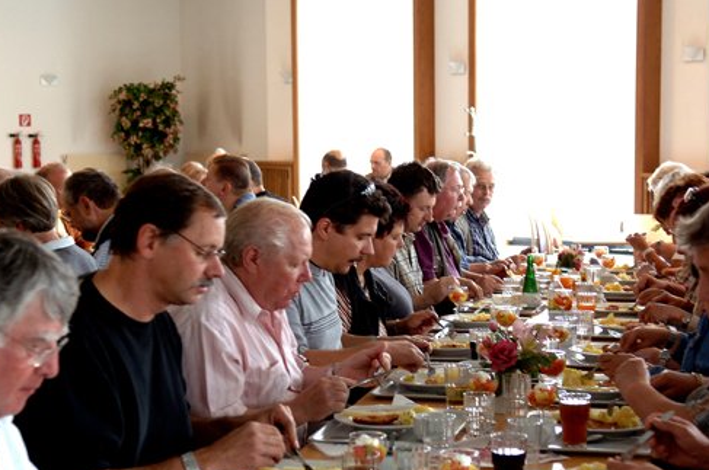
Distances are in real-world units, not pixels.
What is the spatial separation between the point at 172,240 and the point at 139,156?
1209 cm

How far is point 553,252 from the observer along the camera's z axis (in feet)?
33.4

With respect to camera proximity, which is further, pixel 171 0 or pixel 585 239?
pixel 171 0

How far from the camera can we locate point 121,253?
9.12ft

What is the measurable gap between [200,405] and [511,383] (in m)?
0.86

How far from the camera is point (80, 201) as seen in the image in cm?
697

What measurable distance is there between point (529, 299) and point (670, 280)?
3.37 feet

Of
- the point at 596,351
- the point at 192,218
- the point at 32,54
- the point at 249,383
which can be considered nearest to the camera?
the point at 192,218

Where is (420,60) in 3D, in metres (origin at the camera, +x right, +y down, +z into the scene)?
(0.75, -2.00, 13.53)

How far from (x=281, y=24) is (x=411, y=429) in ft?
38.9

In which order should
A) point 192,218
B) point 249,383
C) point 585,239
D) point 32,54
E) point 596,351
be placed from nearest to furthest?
point 192,218
point 249,383
point 596,351
point 585,239
point 32,54

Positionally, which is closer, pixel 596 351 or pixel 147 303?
pixel 147 303

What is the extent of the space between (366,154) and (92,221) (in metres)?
7.36

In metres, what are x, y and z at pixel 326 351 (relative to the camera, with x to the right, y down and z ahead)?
(-0.10, 0.41, 4.15)

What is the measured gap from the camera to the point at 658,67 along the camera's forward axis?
40.3ft

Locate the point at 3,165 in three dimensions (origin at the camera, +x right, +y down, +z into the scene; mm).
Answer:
(-3900, -774, 13368)

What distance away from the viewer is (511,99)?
13.1 meters

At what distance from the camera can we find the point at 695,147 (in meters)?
12.1

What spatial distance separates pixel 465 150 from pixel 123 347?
1091 centimetres

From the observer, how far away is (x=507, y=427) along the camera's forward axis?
2914 millimetres

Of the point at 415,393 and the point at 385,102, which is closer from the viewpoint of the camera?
the point at 415,393

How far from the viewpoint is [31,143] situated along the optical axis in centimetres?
1366

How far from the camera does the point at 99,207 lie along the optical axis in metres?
7.00
